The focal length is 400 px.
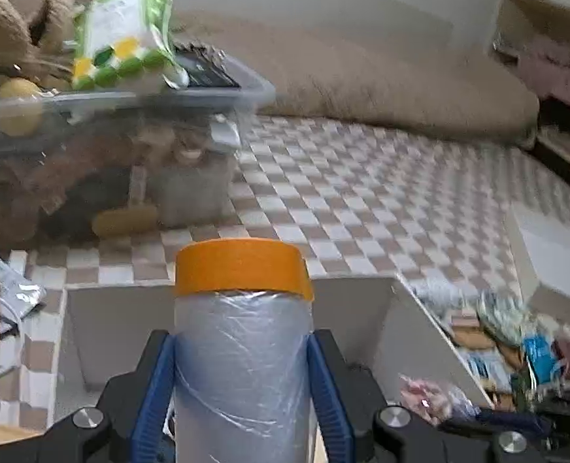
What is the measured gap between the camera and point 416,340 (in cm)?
30.5

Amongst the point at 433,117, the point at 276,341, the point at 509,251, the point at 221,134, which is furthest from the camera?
the point at 433,117

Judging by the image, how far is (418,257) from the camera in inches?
23.65

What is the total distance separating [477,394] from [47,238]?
0.483 metres

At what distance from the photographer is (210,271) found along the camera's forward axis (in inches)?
4.35

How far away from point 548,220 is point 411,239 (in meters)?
0.399

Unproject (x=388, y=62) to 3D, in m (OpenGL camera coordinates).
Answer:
(0.306, 0.482, -1.056)

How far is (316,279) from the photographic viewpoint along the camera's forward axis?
30.7 cm

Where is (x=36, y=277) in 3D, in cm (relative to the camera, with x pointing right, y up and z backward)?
(-27.5, -5.1, -38.5)

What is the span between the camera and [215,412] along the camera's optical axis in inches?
3.87

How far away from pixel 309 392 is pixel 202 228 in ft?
1.460

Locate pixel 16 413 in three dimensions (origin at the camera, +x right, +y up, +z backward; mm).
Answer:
(-214, -149, -249)

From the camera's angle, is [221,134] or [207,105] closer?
[207,105]

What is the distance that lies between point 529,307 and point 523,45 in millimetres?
1393

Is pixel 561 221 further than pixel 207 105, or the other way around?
pixel 561 221

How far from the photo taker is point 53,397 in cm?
16.8

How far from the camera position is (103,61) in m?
0.345

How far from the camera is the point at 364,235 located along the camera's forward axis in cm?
61.3

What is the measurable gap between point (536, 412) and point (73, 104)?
44.2 centimetres

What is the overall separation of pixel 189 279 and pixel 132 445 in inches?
2.13

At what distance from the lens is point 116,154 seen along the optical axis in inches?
16.36

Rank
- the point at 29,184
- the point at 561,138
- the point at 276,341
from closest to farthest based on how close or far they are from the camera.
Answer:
the point at 276,341
the point at 29,184
the point at 561,138
